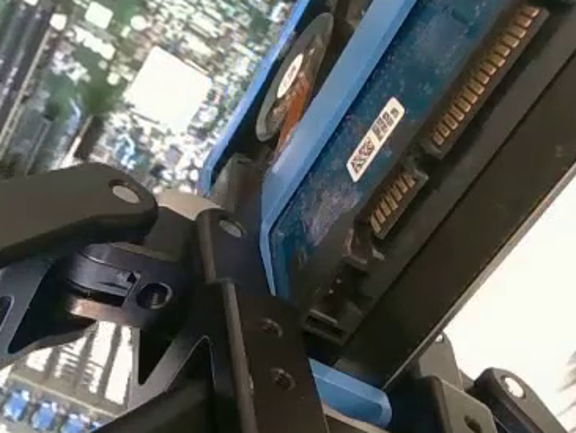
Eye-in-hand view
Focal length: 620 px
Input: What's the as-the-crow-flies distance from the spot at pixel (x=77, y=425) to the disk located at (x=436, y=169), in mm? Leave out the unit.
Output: 396
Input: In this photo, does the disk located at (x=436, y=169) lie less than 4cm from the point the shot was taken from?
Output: no
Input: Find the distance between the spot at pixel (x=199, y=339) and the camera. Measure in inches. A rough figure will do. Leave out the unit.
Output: 4
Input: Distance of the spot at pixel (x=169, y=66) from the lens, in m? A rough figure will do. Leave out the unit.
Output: 0.43
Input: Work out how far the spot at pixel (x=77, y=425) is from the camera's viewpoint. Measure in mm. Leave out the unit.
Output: 420
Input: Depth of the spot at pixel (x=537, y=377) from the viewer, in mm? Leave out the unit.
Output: 623
